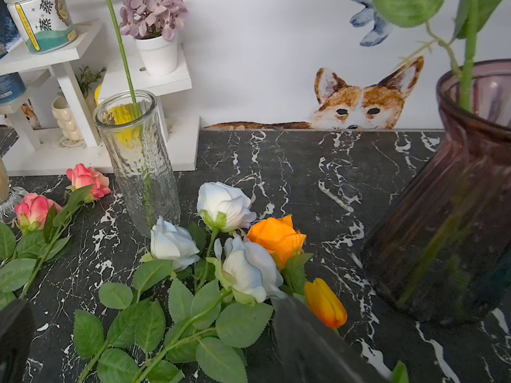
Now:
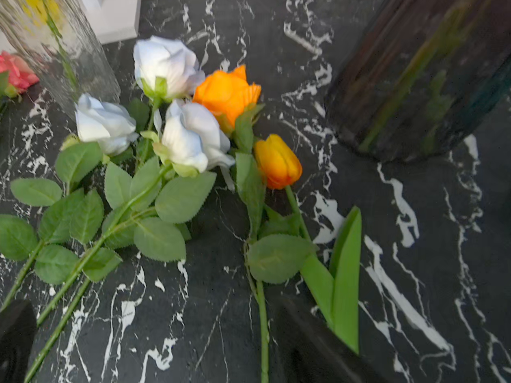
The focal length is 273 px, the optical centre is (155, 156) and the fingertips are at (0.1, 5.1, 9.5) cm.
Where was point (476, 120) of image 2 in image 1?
[497, 295]
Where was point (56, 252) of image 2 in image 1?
[119, 357]
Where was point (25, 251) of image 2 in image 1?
[92, 351]
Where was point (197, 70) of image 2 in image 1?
[251, 211]
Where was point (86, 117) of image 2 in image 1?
[164, 237]
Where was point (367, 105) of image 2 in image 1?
[400, 266]
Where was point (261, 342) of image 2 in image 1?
out of view
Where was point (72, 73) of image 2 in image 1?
[151, 198]
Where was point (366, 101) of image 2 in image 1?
[399, 262]
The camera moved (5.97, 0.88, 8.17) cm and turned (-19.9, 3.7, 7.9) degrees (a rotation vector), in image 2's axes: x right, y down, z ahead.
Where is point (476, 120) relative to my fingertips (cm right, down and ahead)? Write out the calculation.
Match in image 1: (497, 295)
Lens distortion: small, but non-square pixels can throw off triangulation
Depth by eye ≈ 19.4 cm
Right of the camera ≈ 22.9 cm
Down from the camera ≈ -2.4 cm
Offset = (right, down, depth) − fingertips = (22.9, -2.4, 19.4) − (0.1, 5.1, 9.5) = (22.8, -7.5, 9.9) cm
Between the fingers? no
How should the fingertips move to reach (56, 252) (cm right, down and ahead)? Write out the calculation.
Match in image 1: (119, 357)
Lens distortion: small
Corrected for the turn = (119, 357) rotated by (19.9, -3.7, -7.9) degrees = (126, 241)
Disparity in x = 126 − 56 = 70 px
Pixels from centre = 126 − 155 = -29 px
Depth = (focal length × move right − pixels from centre × move ahead) / disparity = (273 × 5.97 − (-29) × 8.17) / 70 = (1629.81 − (-236.93)) / 70 = 1866.74 / 70 = 26.7 cm
Right of the camera ≈ -9.7 cm
Down from the camera ≈ 8.8 cm
Offset = (right, down, depth) − fingertips = (-9.7, 8.8, 26.7) − (0.1, 5.1, 9.5) = (-9.8, 3.7, 17.2) cm
Between the fingers? no
